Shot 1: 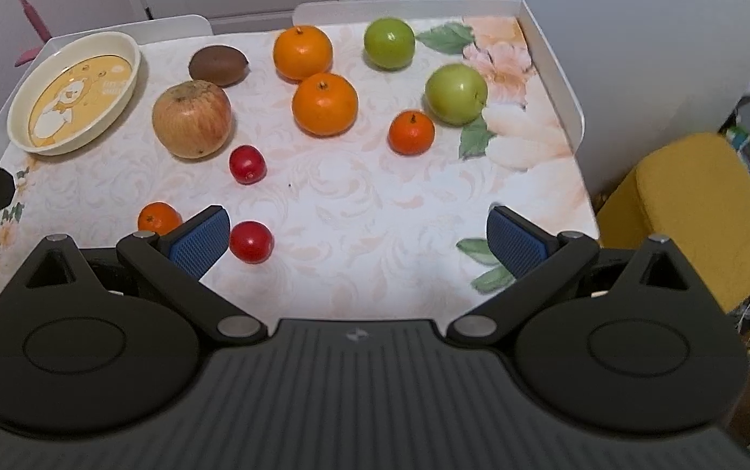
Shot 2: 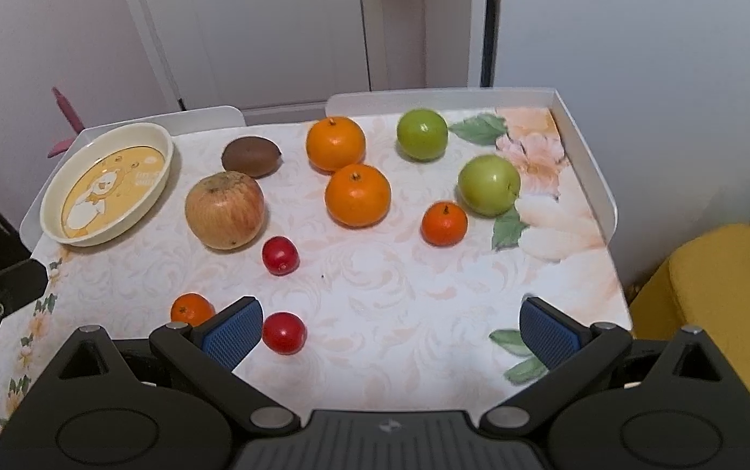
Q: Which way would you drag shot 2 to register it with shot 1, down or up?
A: Up.
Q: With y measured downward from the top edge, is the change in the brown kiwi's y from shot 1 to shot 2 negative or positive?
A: Positive.
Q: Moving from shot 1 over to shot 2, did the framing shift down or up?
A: Up.
